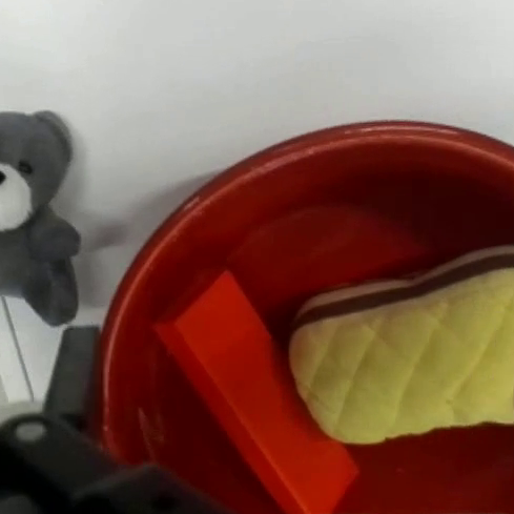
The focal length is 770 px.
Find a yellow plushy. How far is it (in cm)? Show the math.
Pixel: (430, 355)
Opposite edges: (422, 273), (464, 427)
Span in pixels = sqrt((464 - 422)**2 + (427 - 273)**2) = 160 px
Actual span ~ 4.7 cm
Depth = focal length * actual span / span in pixels = 770 * 4.7 / 160 = 22.6 cm
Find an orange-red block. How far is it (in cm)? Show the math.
Pixel: (257, 396)
Opposite edges: (223, 429), (291, 384)
Span in pixels = sqrt((291 - 223)**2 + (429 - 384)**2) = 82 px
Actual span ~ 2.7 cm
Depth = focal length * actual span / span in pixels = 770 * 2.7 / 82 = 25.4 cm
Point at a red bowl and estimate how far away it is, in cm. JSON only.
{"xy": [323, 167], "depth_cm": 22.6}
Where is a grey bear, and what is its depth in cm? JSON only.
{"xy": [2, 208], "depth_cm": 21.8}
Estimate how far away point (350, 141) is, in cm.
20.5
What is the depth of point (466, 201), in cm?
24.2
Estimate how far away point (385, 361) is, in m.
0.23
